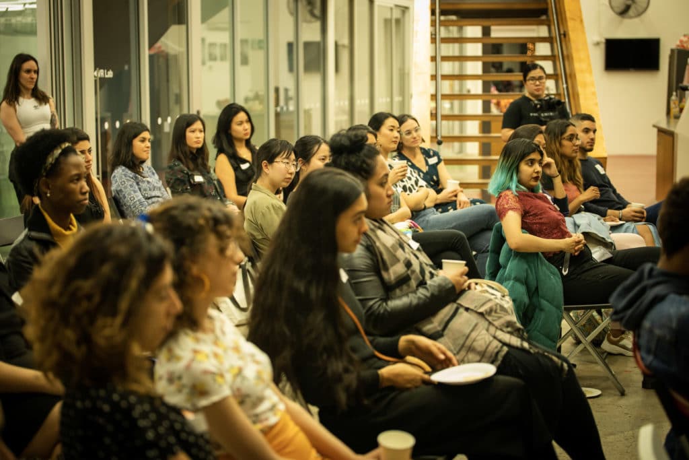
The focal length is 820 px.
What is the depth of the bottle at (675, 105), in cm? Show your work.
Opposite edges: (674, 91), (674, 118)
Real size: about 37.2 cm
Size in pixels = 118 - 91 = 27 px
Distance from the camera = focal length * real size / size in pixels = 820 * 37.2 / 27 = 1129.8 cm
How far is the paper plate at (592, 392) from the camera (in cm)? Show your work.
Opposite edges: (582, 390), (602, 392)
Real size: about 10.3 cm
Size in pixels = sqrt((602 - 582)^2 + (392 - 390)^2) = 20 px
Distance from the camera = focal length * real size / size in pixels = 820 * 10.3 / 20 = 422.3 cm
